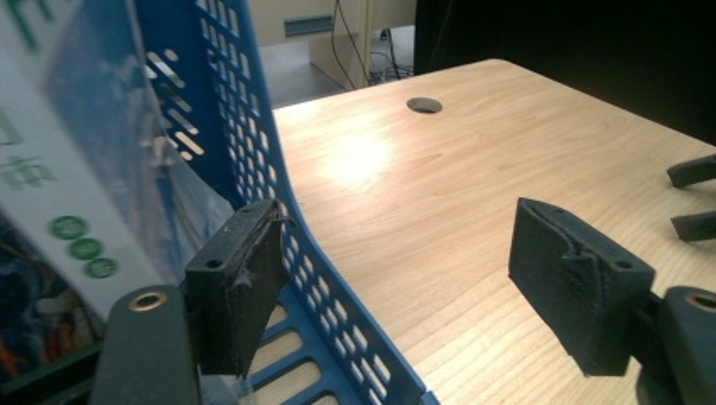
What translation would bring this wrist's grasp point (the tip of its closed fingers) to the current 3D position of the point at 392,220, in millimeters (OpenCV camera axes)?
(20, 9, 216)

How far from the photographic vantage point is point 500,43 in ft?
5.082

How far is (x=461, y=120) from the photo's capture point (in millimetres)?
474

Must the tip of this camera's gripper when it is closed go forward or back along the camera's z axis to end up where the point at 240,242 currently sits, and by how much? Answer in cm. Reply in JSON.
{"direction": "back", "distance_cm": 3.6}

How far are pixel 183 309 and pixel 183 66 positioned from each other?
0.777 ft

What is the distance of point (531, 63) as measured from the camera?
1.460 meters

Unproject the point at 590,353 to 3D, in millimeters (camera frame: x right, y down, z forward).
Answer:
(45, 30, 72)

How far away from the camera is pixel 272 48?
7.621ft

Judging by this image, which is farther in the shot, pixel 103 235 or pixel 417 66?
pixel 417 66

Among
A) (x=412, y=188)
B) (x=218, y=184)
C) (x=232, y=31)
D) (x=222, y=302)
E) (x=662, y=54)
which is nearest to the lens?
(x=222, y=302)

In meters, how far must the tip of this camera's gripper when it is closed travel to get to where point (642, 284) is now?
0.064

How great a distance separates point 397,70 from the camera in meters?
2.012

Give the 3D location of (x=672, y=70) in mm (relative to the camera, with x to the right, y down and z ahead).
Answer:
(916, -387, 1062)

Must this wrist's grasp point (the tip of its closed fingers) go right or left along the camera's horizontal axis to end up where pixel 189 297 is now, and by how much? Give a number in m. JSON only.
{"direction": "left", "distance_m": 0.042}

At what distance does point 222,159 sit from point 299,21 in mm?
1366

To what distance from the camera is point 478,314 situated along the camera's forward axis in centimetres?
25.9

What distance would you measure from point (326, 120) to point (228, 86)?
0.807 ft

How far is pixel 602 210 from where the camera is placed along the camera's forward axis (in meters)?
0.351

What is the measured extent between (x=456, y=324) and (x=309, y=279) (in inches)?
4.43

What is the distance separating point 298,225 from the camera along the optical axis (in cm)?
19.3

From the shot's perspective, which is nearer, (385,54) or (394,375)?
(394,375)

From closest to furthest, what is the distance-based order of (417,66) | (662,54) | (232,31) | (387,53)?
(232,31)
(662,54)
(417,66)
(387,53)

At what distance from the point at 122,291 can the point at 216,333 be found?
0.042 meters

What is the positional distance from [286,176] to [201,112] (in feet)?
0.436

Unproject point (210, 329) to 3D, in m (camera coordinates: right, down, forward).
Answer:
(-0.029, 0.025, 0.070)

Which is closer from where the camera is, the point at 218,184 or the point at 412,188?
the point at 218,184

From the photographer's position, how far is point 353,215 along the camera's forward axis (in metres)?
0.333
